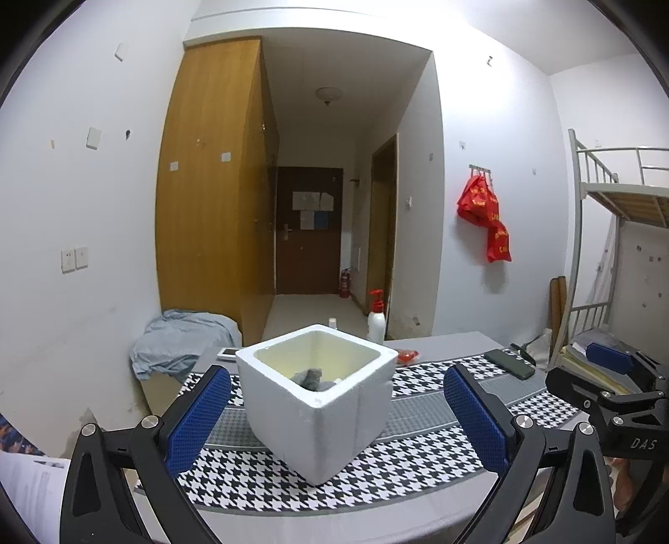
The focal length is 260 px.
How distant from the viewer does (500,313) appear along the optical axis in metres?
1.74

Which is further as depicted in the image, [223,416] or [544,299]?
[544,299]

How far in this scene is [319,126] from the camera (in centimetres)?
316.5

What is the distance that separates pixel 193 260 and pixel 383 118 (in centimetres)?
243.5

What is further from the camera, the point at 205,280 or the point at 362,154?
the point at 362,154

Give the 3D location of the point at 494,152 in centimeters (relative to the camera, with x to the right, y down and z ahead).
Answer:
(115.9, -102.1, 142.3)

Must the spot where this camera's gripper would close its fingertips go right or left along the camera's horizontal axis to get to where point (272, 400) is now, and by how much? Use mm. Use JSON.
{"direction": "left", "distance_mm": 80}

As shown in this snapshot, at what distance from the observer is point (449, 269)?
1.57 meters

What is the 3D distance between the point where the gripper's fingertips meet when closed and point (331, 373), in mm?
335

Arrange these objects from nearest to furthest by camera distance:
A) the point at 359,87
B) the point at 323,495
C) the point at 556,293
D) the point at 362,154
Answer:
the point at 323,495 < the point at 556,293 < the point at 359,87 < the point at 362,154

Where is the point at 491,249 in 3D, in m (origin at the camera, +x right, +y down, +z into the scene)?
(1.068, -0.291, 1.533)

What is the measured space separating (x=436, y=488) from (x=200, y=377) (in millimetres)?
538

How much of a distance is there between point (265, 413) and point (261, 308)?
226.0 cm

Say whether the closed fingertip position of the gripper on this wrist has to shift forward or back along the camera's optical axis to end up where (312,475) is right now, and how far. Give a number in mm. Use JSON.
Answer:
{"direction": "forward", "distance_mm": 151}

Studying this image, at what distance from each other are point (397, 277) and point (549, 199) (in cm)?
166.1

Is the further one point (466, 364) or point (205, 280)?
point (205, 280)

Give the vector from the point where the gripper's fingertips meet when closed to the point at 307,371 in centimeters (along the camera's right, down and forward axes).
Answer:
(-3.9, 7.4, 20.6)

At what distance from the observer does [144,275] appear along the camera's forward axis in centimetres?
122.9

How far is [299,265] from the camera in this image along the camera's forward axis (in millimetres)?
4056

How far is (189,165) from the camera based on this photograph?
1.27 m

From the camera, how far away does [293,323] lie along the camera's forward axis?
9.653ft

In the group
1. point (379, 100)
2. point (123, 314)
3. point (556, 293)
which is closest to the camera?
point (123, 314)

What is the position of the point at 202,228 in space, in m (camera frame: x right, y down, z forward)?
(-0.814, -0.383, 1.384)

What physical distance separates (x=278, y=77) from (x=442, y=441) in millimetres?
2766

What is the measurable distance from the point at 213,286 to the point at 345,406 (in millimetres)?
1440

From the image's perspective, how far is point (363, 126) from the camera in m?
3.05

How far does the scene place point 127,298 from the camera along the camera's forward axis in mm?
1043
